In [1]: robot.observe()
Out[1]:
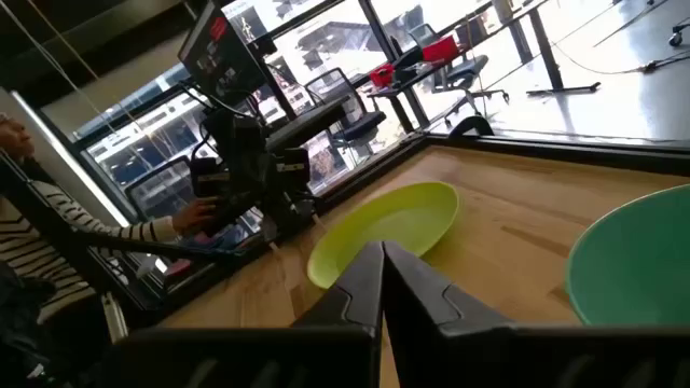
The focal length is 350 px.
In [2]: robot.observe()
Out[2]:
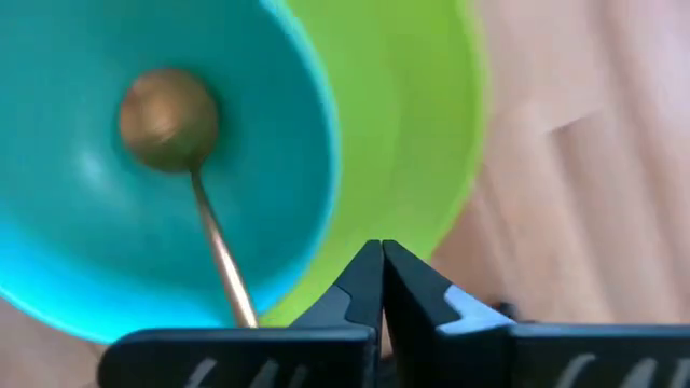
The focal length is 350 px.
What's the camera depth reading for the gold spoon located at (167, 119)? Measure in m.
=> 0.16 m
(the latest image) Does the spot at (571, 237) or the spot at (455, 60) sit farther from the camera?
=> The spot at (571, 237)
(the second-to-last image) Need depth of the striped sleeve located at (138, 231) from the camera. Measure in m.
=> 0.70 m
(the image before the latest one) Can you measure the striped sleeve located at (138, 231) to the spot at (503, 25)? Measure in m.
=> 3.01 m
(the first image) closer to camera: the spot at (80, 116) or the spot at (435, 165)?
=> The spot at (435, 165)
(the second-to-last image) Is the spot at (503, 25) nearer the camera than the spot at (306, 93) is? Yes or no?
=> Yes
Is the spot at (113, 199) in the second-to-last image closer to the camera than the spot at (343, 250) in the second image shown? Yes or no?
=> No
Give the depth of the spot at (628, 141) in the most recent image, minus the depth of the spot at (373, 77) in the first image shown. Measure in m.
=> -2.96 m
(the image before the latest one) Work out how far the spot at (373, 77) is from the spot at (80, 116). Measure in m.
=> 2.55 m
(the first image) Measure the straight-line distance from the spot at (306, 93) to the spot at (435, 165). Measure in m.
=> 2.98 m
